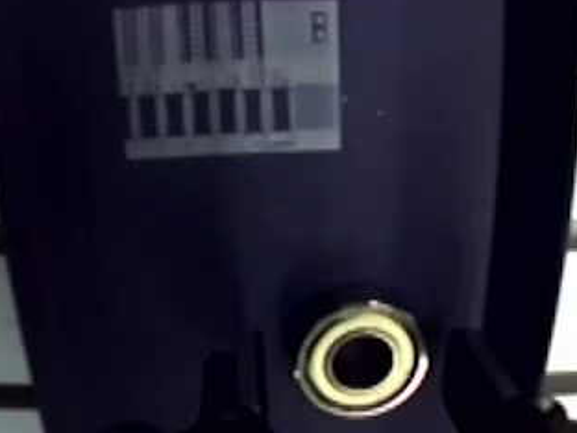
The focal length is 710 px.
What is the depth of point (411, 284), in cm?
17.9
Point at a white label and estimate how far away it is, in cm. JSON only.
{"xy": [226, 63], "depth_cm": 15.4}
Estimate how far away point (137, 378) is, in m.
0.19
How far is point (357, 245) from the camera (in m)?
0.17
